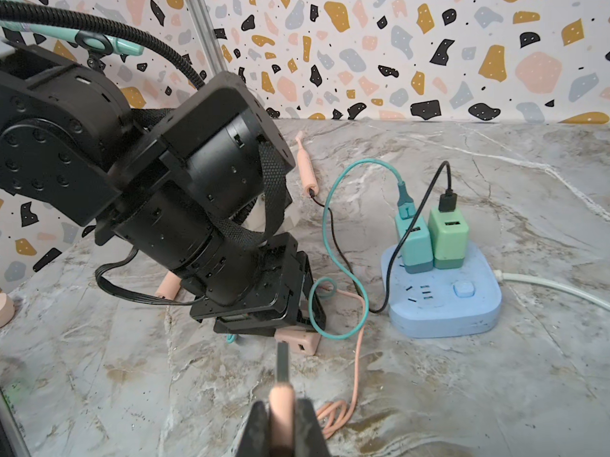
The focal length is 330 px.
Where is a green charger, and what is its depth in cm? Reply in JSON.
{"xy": [449, 229], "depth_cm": 28.9}
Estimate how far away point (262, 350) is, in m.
0.342
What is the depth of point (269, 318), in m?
0.257
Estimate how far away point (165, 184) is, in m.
0.201
